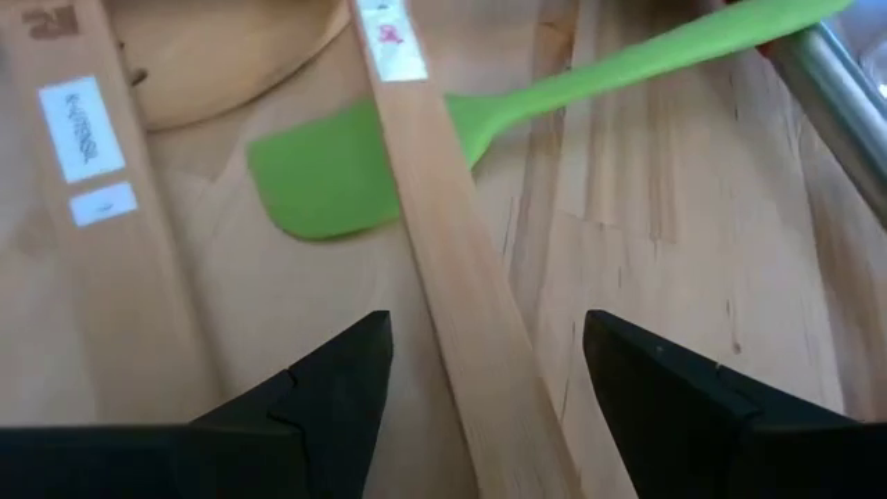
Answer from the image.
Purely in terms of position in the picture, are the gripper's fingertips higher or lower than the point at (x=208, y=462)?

Higher

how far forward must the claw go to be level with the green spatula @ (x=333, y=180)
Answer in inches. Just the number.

1.1

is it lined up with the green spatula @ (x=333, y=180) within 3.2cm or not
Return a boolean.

False

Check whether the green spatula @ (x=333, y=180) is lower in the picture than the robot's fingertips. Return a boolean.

False

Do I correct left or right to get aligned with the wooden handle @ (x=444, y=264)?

left

